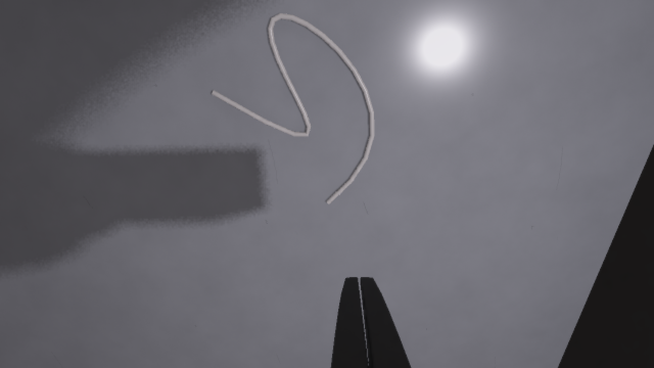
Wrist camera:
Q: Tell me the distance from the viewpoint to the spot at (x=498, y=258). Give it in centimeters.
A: 37.4 centimeters.
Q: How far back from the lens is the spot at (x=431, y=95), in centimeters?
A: 30.3 centimeters.
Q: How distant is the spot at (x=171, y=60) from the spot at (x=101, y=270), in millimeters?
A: 250 millimeters.
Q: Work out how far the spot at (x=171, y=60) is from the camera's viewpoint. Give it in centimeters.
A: 28.9 centimeters.
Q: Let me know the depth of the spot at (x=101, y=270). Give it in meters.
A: 0.375 meters.
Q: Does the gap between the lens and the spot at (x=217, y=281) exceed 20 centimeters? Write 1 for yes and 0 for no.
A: 1
